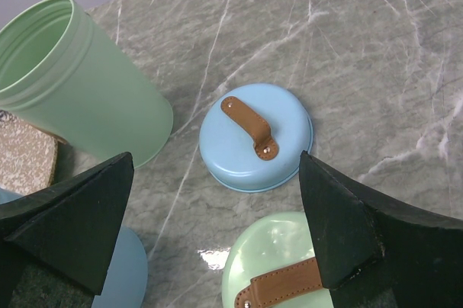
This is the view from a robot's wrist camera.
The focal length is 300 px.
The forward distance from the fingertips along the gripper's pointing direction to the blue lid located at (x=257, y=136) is 0.071 m.
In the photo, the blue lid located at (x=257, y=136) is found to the right of the gripper.
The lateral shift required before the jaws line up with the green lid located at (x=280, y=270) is 0.042 m right.
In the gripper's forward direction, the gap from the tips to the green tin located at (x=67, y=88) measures 0.089 m.
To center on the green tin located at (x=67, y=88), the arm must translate left.
